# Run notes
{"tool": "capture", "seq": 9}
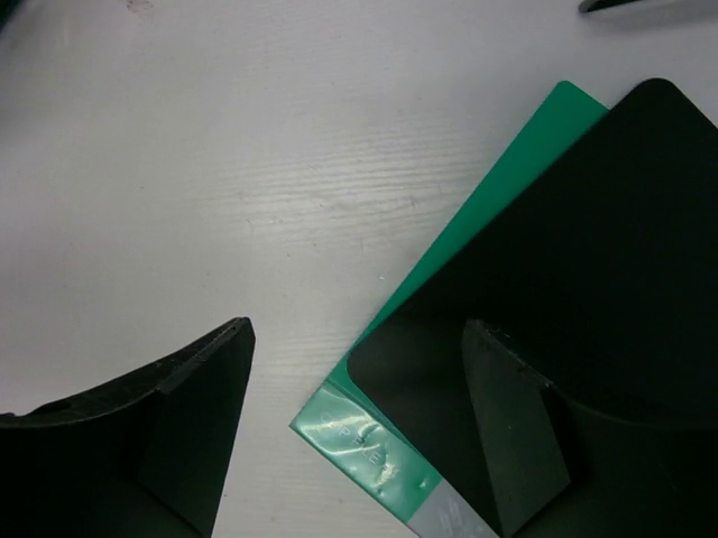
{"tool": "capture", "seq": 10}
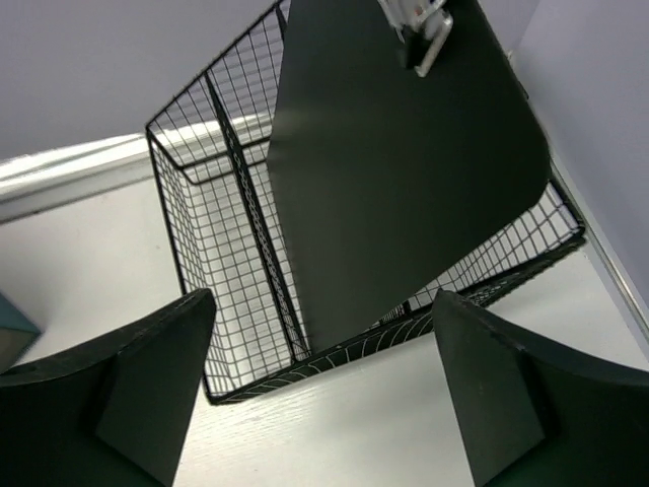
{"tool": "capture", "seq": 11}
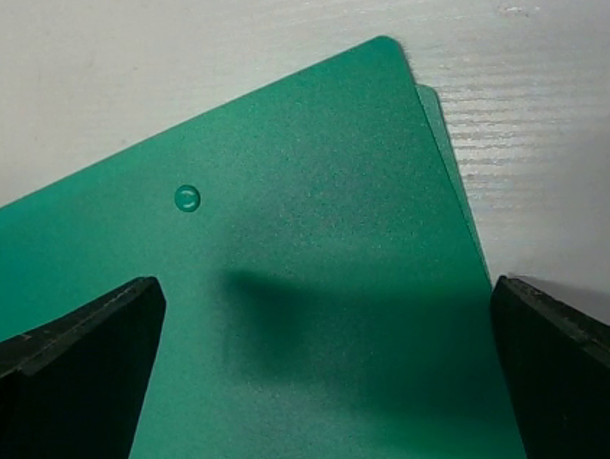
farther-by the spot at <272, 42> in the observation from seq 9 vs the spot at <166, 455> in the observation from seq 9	17 cm
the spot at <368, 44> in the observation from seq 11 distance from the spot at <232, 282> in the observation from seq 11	8 cm
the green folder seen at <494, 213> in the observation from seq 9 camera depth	23 cm
